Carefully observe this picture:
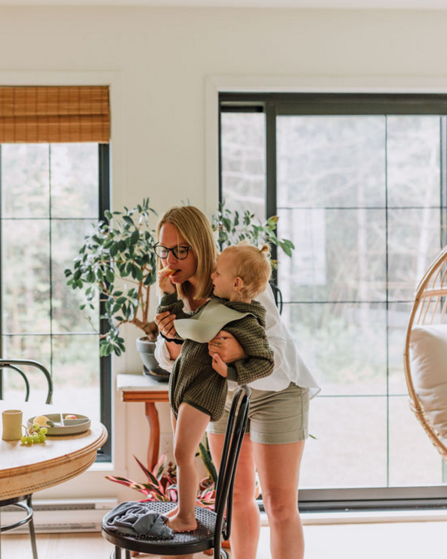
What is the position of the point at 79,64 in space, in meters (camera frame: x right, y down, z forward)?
(-0.76, -1.13, 3.15)

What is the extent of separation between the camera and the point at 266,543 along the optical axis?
2.95m

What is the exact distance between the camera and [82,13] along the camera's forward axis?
3139mm

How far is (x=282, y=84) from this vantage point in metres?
3.21

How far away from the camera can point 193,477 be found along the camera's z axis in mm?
1729

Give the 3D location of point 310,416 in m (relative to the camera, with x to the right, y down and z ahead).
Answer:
(0.50, 0.79, 3.46)

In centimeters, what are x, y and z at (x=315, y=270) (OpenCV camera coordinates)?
(53, -5, 344)

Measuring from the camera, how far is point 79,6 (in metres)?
3.13

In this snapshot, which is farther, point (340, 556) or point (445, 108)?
point (445, 108)

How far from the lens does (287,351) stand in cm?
210

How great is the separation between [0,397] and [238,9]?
2465 millimetres

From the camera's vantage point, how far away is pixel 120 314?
3164mm

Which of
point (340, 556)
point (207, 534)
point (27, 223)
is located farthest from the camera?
point (27, 223)

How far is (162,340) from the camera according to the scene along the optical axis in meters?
2.03

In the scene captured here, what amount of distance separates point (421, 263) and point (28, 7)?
2.54m

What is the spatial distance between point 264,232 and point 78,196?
106cm

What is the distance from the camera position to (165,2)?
10.1 ft

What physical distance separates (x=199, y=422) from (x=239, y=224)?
163 centimetres

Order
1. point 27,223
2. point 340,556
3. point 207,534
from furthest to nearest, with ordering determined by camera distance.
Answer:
point 27,223 > point 340,556 > point 207,534

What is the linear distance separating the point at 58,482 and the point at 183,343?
56 cm

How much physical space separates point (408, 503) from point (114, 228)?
2234mm

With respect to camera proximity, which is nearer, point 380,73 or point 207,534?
point 207,534

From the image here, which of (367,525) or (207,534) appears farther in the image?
(367,525)
